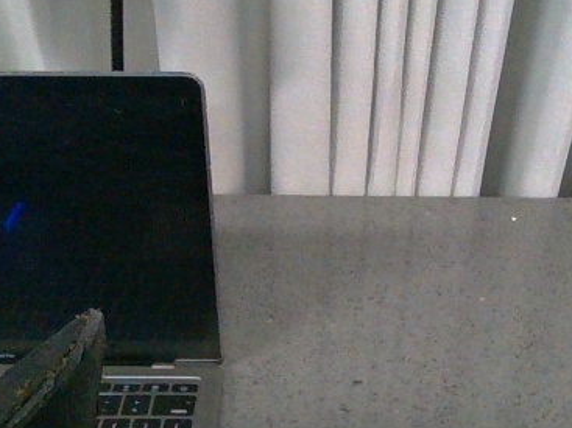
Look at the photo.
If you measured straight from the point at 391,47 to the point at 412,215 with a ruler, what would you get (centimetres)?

16.7

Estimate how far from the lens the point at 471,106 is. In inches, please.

22.8

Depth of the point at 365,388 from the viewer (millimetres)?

426

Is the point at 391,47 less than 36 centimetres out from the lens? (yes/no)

no

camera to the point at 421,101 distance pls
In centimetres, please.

57.7

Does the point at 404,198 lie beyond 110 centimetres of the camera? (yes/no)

no

